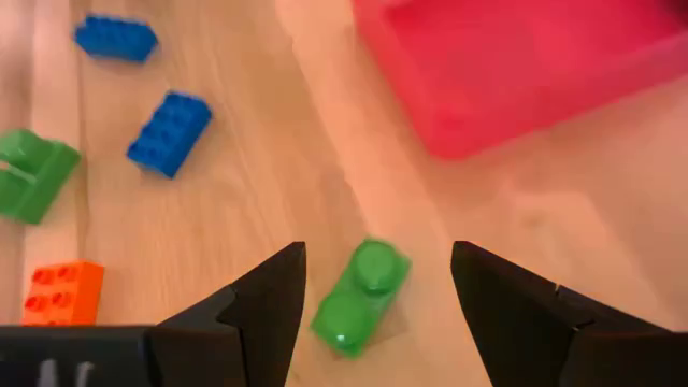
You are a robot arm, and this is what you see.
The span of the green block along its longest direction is 5.9 centimetres.
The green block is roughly 2.8 centimetres across.
